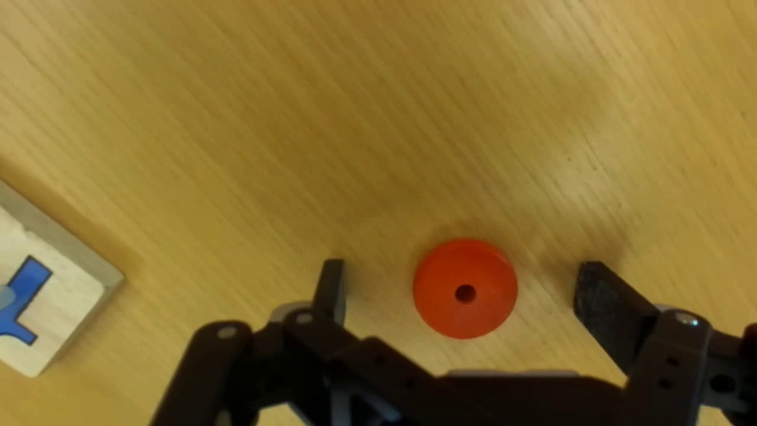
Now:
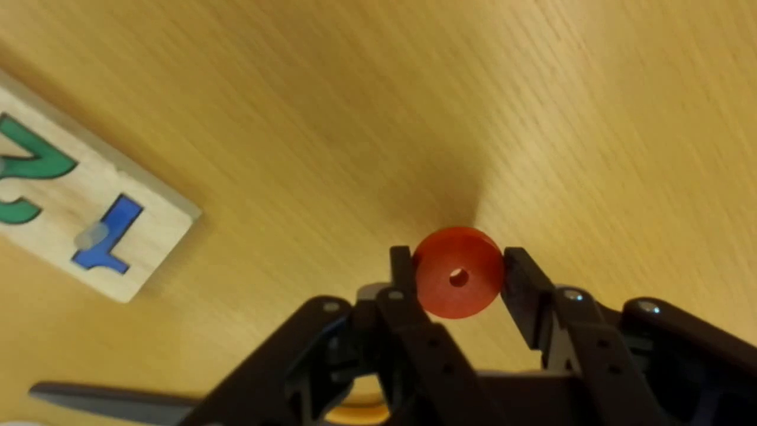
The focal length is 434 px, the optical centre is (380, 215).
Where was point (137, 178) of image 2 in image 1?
[46, 239]
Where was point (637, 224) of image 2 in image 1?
hidden
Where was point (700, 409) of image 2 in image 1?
on the gripper
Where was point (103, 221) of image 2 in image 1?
[9, 285]
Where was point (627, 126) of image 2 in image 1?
[611, 195]
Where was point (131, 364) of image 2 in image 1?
out of view
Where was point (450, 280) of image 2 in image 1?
moved
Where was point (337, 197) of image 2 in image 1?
[272, 267]
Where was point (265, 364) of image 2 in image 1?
on the gripper
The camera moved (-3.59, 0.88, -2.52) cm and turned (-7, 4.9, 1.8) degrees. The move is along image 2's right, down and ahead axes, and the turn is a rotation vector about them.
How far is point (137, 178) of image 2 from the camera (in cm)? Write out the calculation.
Match in image 1: (46, 239)
Lens distortion: small
Without the rotation = (46, 239) rotated by (7, -4.9, -1.8) degrees = (-17, 198)
Disparity in x = -17 - 137 = -154 px
Pixels from centre = -17 - 380 = -397 px
Depth = (focal length · move right - pixels from centre · move ahead) / disparity = (434 · (-3.59) - (-397) · (-2.52)) / (-154) = (-1558.06 - 1000.44) / (-154) = -2558.5 / (-154) = 16.6 cm
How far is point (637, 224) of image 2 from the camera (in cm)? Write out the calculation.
Match in image 1: hidden, so can't triangulate
Depth ≈ 19.9 cm
